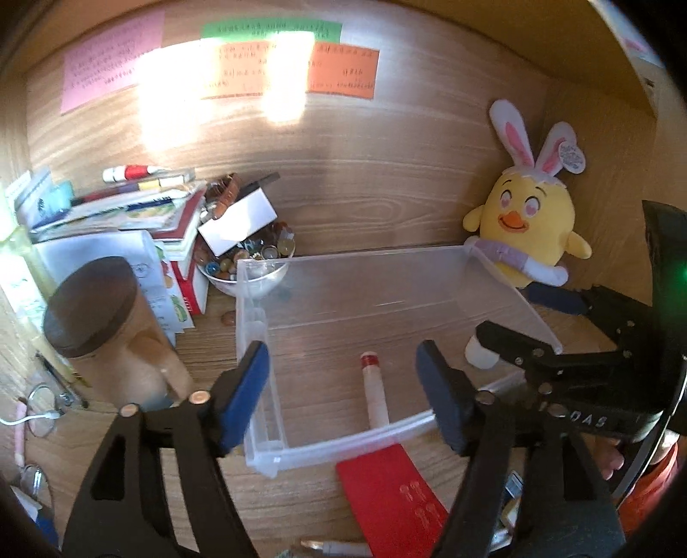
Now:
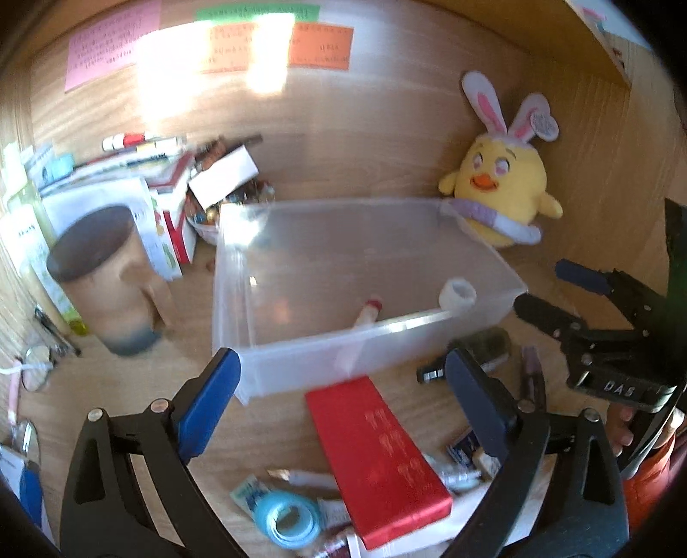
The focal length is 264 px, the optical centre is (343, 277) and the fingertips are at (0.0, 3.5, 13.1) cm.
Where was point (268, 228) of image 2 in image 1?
[288, 282]
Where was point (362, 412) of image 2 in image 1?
[395, 483]
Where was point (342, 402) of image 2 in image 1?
[376, 474]
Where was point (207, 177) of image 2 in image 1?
[219, 225]
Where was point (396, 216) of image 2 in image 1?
[425, 265]
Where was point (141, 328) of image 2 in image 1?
[152, 398]
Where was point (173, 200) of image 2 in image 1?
[181, 251]
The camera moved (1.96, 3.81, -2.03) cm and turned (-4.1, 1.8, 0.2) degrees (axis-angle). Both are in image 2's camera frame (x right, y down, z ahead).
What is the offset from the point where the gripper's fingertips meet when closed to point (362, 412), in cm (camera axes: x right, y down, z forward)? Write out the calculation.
In image 1: (395, 483)
Lens distortion: too large to triangulate
Estimated depth ~ 17.0 cm
Right of the camera ~ 1.3 cm
Down from the camera ~ 9.6 cm
Offset = (right, down, depth) - fingertips = (1.3, 9.6, 17.0) - (0.0, 3.5, 13.1) = (1.3, 6.1, 3.9) cm
Between the fingers? no
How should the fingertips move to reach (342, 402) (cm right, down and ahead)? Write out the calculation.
In image 1: (376, 474)
Lens distortion: too large to triangulate
Estimated depth ~ 18.1 cm
Right of the camera ~ 0.0 cm
Down from the camera ~ 9.3 cm
Offset = (right, down, depth) - fingertips = (0.0, 9.3, 18.1) - (0.0, 3.5, 13.1) = (0.0, 5.8, 5.0) cm
Between the fingers? no
